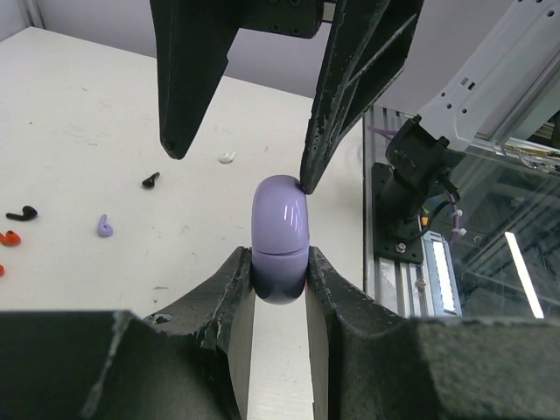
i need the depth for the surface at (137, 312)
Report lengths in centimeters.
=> 35.5 cm.
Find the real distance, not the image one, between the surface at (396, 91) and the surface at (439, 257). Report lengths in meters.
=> 0.396 m.
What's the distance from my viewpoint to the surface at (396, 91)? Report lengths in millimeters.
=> 722 mm.
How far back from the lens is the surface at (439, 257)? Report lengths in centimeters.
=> 49.2 cm.
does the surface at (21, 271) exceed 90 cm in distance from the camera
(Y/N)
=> N.
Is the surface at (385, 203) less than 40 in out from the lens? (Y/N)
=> Y.
